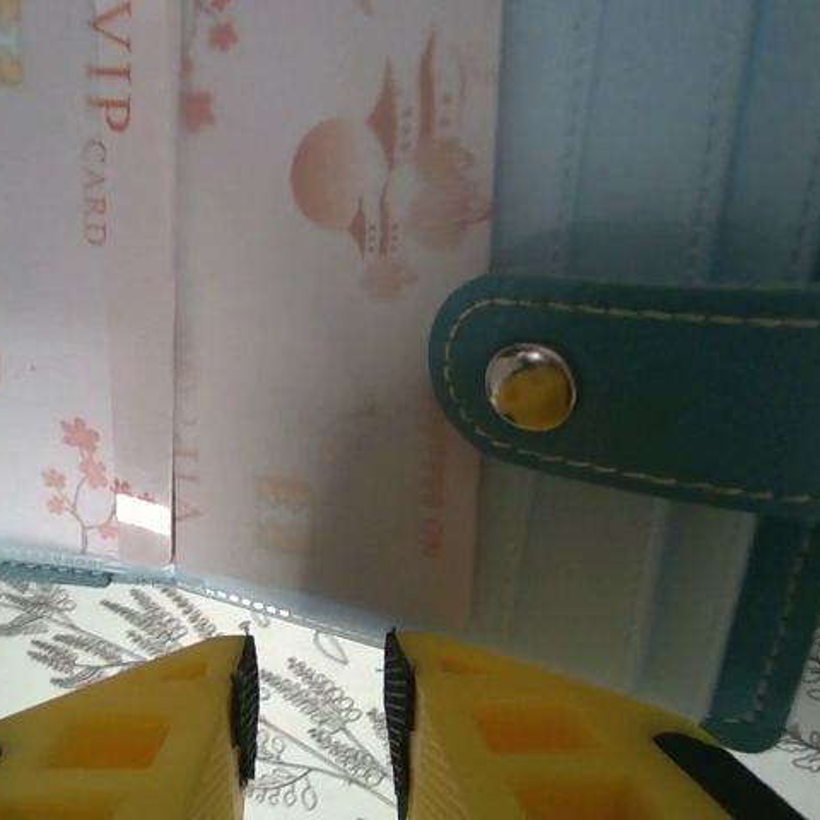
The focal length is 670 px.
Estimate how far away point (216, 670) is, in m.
0.08
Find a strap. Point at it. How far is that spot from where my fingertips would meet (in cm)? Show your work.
Where the fingertips would meet: pixel (322, 663), depth ≈ 9.3 cm
Strap: pixel (716, 392), depth ≈ 6.3 cm
Forward = object depth − fingertip depth = 6.3 − 9.3 = -3.0 cm
Right of the fingertips ≈ 3.7 cm
Down from the fingertips ≈ -3.7 cm
Distance = √(forward² + right² + down²) = √((-3.0)² + 3.7² + (-3.7)²) = 6.0 cm
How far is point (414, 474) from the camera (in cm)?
8.6
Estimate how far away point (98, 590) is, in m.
0.13
